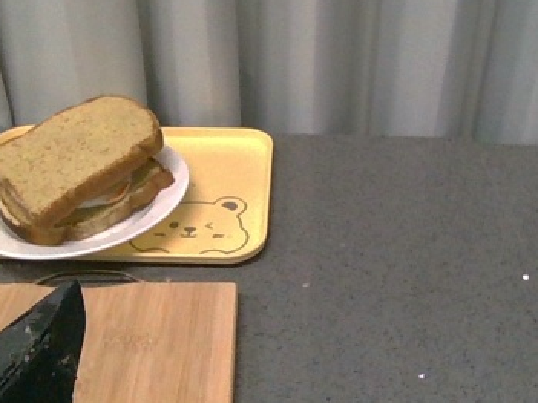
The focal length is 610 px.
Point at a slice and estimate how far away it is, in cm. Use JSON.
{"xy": [75, 155], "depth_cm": 51.9}
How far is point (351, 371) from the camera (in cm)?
42.1
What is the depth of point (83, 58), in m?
0.682
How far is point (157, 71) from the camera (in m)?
0.726
